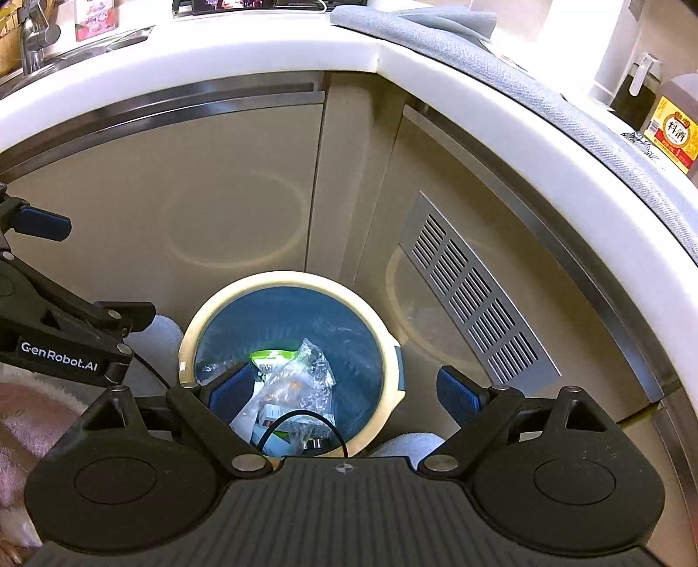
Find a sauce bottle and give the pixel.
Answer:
(672,130)

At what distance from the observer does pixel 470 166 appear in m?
0.259

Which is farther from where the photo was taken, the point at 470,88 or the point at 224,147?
the point at 224,147

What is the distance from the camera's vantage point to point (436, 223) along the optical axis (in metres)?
0.328

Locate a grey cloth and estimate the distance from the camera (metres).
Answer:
(436, 35), 0.245 metres

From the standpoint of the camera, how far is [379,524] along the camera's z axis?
41 millimetres

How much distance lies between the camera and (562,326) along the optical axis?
21.8 centimetres

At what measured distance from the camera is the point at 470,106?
214mm

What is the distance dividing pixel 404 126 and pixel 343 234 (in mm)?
216

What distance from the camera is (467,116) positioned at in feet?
0.720

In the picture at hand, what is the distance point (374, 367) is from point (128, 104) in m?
0.432

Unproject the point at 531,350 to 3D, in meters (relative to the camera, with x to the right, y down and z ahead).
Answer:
(0.159, 0.055, 0.253)

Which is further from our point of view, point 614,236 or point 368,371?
point 368,371

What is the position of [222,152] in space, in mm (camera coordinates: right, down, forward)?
(-127, -136, 301)

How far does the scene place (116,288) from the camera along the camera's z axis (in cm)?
34.1

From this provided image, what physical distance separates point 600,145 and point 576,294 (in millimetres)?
113

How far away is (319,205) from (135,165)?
249mm

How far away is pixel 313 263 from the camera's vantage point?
0.527 meters

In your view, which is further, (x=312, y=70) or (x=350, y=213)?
(x=350, y=213)

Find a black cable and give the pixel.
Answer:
(301, 412)
